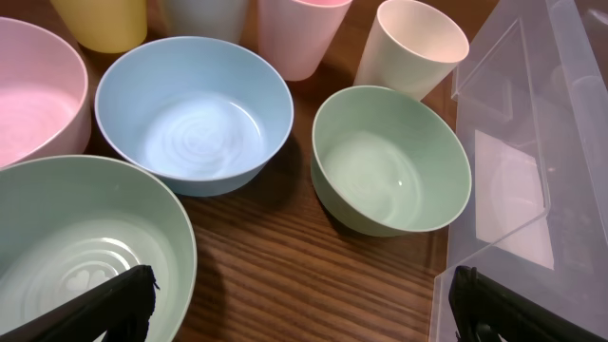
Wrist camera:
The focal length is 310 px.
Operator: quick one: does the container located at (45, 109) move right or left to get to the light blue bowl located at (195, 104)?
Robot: right
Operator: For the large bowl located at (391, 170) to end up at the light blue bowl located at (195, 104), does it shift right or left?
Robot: left
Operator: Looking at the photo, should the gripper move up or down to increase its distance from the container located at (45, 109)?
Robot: down
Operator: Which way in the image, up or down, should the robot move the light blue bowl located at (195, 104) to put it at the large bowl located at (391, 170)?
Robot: down
